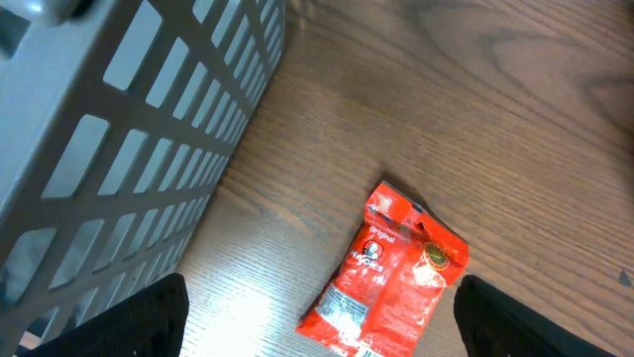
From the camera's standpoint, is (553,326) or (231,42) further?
(231,42)

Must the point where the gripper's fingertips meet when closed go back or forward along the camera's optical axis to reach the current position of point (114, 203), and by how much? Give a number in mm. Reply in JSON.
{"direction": "forward", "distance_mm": 28}

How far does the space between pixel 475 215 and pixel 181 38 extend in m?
0.308

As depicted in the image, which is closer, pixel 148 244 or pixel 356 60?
pixel 148 244

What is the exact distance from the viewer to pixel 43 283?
0.339 feet

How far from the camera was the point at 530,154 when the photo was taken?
1.074ft

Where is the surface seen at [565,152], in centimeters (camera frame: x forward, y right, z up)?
(32.7, 25.3, 2.8)

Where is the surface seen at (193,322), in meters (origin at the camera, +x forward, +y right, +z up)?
(0.321, -0.126, -0.144)

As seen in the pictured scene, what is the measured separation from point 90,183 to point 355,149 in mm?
252

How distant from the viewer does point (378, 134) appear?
1.077 feet

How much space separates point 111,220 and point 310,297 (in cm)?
23.3

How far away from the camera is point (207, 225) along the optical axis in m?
0.325

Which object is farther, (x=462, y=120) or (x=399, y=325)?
(x=462, y=120)

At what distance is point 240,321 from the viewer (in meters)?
0.321

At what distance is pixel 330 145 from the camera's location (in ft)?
1.076

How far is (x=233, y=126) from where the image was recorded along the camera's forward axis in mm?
237

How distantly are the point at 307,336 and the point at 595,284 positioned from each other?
0.967ft

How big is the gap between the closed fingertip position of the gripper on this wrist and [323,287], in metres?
0.239

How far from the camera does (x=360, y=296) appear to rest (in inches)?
11.43

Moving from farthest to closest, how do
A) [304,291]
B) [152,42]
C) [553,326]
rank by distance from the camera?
[304,291], [152,42], [553,326]

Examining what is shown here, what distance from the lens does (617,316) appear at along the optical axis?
1.053 feet

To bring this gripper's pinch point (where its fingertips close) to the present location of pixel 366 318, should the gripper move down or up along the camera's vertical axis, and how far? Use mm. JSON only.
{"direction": "down", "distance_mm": 92}

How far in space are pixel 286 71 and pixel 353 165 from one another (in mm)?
118

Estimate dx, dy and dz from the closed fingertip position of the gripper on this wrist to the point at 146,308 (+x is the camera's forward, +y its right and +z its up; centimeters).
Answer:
(-2.1, -3.9, 0.4)

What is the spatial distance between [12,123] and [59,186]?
2.2cm

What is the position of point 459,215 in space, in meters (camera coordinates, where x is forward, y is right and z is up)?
(0.325, 0.142, -0.037)

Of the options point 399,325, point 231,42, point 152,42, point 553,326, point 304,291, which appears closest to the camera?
point 553,326
